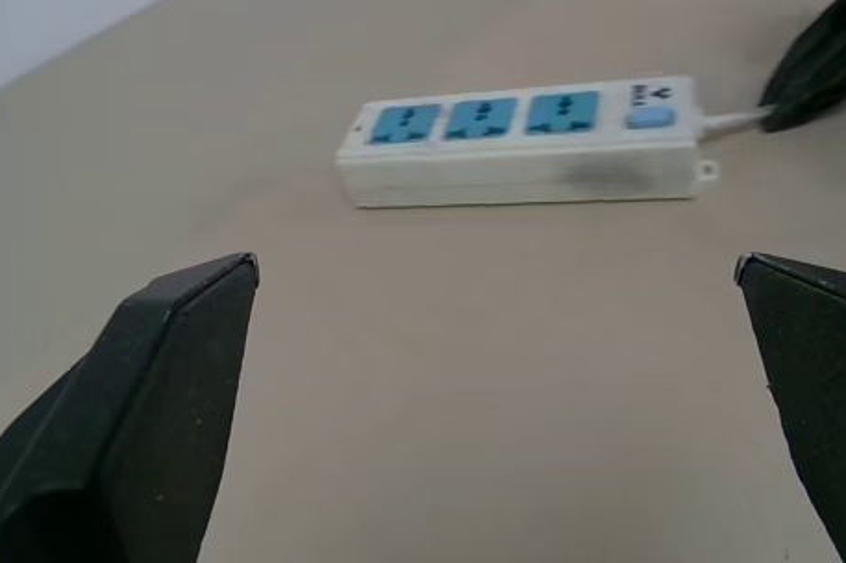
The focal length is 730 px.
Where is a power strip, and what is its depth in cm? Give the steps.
Position in the image: (617, 139)
Edges: (337, 153), (701, 135)
Span in the image = sqrt((701 - 337)**2 + (153 - 135)**2) = 364 px
Physical span ~ 17.0 cm
Distance from the camera = focal length * physical span / span in the image = 730 * 17.0 / 364 = 34.1 cm
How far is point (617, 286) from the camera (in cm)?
29.7
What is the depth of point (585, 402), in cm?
26.0
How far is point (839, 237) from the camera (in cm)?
28.6
